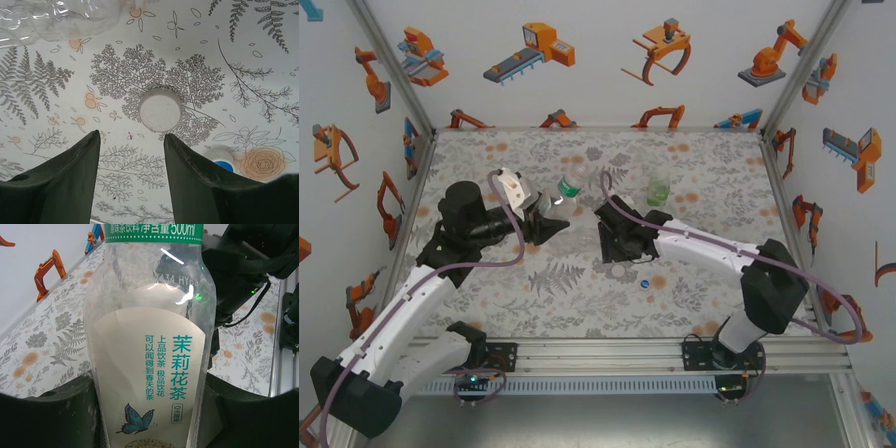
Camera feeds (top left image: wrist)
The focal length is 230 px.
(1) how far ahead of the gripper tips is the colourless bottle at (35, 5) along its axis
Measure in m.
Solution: Still 0.113 m.
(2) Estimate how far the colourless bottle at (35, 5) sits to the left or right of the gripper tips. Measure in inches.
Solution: Approximately 3.3 in left.
